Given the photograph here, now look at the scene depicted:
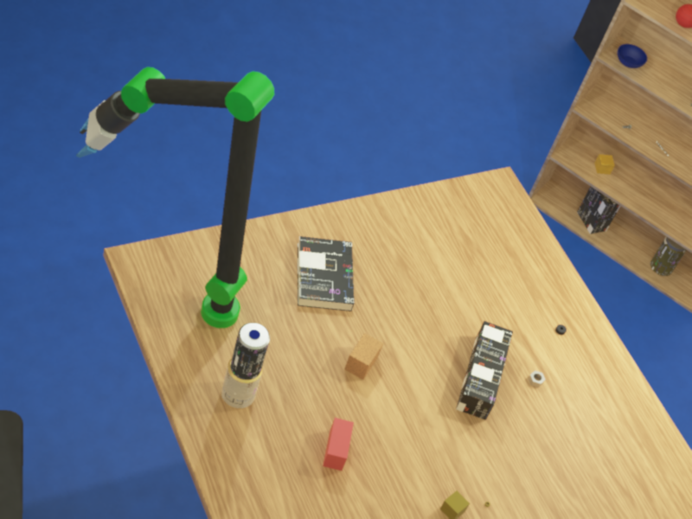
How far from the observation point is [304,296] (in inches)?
117.39

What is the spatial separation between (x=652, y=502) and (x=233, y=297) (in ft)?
3.385

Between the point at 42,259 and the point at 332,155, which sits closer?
the point at 42,259

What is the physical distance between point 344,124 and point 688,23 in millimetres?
1320

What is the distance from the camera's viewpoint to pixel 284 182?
14.442 feet

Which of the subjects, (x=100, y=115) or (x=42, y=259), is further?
(x=42, y=259)

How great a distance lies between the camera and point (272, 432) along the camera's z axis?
277.2 cm

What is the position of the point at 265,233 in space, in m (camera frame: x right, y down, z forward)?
(-0.195, -0.061, 3.112)

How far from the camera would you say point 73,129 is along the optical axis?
435.5 cm

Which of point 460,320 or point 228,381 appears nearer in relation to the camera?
point 228,381

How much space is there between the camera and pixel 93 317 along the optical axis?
389.8 cm

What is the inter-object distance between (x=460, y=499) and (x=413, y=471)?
0.124 meters

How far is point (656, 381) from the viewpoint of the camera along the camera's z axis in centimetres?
419.2

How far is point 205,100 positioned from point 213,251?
2.095 ft

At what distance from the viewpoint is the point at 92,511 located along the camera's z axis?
11.503 feet

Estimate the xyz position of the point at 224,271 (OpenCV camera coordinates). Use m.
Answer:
(-0.261, 0.025, 2.781)

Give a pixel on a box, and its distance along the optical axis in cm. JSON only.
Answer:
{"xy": [484, 370], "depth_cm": 290.8}

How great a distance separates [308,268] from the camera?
9.959 feet
